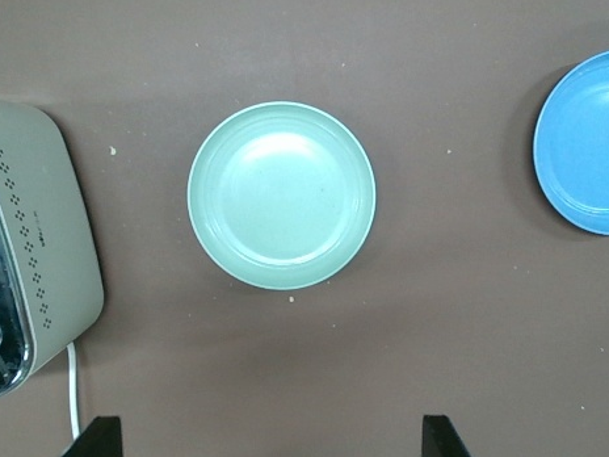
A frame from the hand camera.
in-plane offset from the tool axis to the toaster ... Left by 8.5 inches and up by 1.3 inches.
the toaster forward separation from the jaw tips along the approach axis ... 9.9 inches.
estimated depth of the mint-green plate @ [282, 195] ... 21.9 inches.
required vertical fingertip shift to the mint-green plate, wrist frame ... Up by 2.8 inches.
